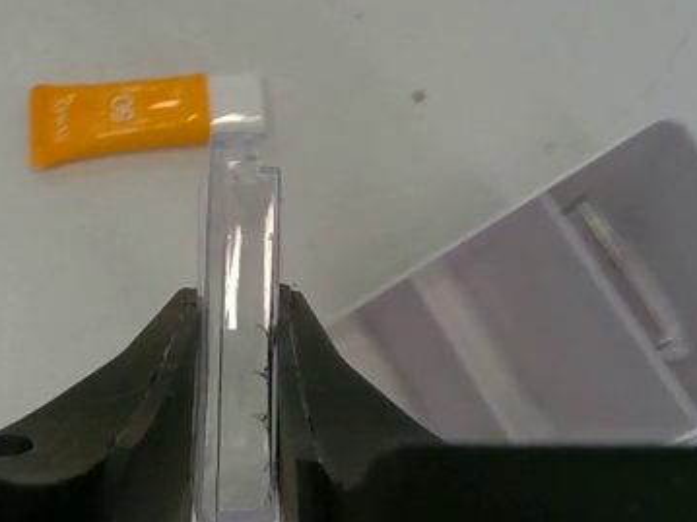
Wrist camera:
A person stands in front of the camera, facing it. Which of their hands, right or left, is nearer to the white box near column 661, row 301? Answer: left
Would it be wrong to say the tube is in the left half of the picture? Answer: no
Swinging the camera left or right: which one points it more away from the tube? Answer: right
